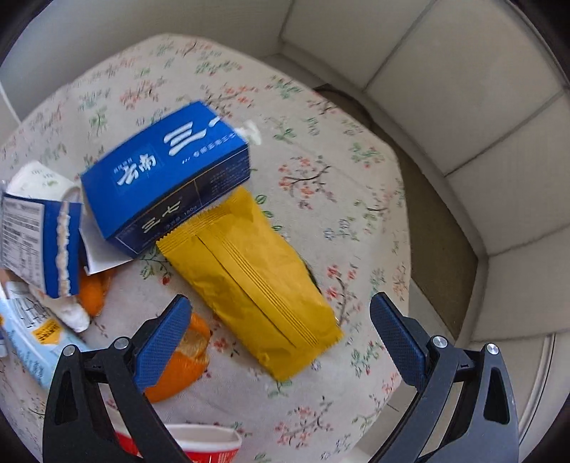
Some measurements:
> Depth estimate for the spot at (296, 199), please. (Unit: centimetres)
17.6 cm
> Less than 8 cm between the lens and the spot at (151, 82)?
no
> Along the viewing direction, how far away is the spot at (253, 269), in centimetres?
13.5 cm
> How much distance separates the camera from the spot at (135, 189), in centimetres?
10.4 cm
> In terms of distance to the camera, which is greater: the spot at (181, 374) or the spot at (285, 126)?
the spot at (285, 126)
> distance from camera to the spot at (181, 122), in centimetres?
12.2 cm
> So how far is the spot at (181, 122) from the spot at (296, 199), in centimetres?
10.6 cm
